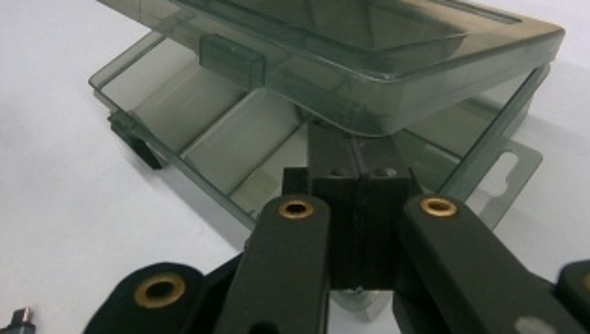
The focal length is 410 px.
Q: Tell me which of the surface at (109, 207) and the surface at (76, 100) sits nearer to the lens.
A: The surface at (109, 207)
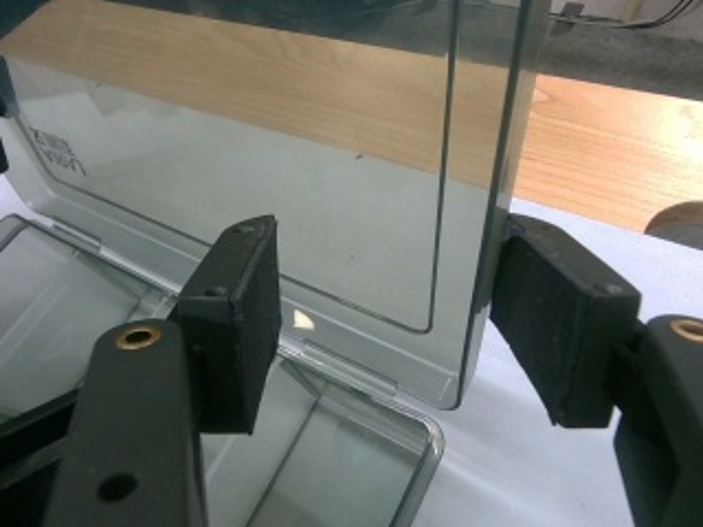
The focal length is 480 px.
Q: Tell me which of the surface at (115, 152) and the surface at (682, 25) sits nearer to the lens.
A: The surface at (115, 152)
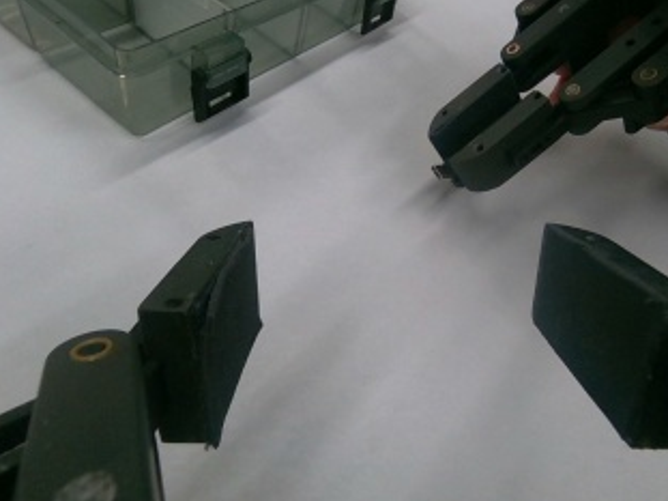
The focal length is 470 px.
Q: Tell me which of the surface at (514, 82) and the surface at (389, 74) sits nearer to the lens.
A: The surface at (514, 82)
